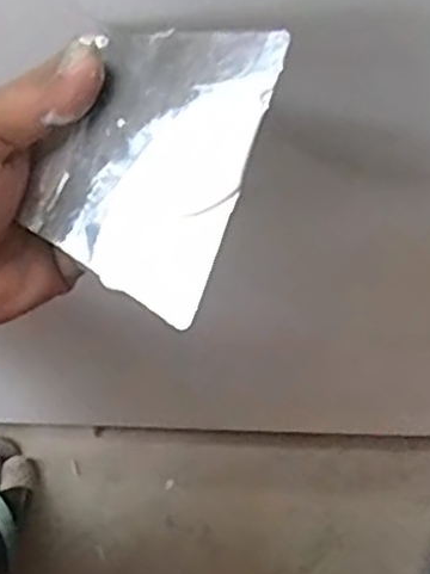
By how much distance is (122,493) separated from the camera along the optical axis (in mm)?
823

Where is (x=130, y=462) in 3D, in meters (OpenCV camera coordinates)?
(-0.088, 0.181, 0.831)

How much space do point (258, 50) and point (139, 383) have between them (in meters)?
0.539

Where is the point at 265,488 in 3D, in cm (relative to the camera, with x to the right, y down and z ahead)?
(5.1, 20.5, 82.8)

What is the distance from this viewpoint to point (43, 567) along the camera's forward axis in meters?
0.791

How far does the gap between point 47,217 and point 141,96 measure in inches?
2.46

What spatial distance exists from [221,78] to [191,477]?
59.5cm

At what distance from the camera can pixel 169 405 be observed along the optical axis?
0.817 metres

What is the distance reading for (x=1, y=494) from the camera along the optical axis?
780mm

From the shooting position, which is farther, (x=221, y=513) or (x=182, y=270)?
(x=221, y=513)

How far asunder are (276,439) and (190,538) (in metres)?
0.132

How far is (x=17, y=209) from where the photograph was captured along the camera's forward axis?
327mm

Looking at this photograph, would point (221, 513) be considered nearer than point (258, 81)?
No

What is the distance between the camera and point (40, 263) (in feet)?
1.112

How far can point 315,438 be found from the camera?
84.0cm

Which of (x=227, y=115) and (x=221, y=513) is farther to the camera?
(x=221, y=513)

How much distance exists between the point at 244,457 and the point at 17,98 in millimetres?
594

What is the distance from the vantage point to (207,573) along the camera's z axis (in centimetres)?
79.9

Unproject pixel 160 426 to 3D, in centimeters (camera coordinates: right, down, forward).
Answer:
(-5.6, 14.2, 82.3)

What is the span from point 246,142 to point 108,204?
0.063 m

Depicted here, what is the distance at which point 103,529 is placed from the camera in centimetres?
81.1
